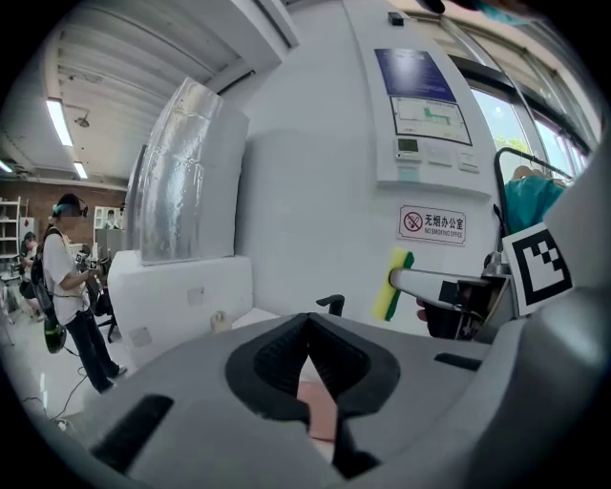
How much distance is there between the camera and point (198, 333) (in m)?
0.367

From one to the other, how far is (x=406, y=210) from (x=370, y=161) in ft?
0.717

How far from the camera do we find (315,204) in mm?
541

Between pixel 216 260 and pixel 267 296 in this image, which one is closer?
pixel 216 260

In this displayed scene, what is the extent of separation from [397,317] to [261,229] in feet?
2.124

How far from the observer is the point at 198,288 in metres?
0.391

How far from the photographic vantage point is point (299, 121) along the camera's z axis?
0.568 meters

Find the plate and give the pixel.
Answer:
(321, 411)

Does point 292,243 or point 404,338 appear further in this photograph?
point 292,243

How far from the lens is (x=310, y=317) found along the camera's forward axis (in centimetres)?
9.8

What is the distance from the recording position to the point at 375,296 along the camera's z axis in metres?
0.456

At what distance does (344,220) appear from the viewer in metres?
0.503

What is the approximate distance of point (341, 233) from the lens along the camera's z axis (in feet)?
1.661

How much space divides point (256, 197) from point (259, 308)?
520mm

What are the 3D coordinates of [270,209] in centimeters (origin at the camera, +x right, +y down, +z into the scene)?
(-15.7, -15.1, 61.4)

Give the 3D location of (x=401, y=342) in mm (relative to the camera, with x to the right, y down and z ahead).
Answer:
(50, 52, 59)

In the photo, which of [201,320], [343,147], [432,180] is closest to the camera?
[432,180]

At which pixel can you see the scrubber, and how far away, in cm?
(384,303), 15.9 cm

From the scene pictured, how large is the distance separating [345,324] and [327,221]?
1.511 ft
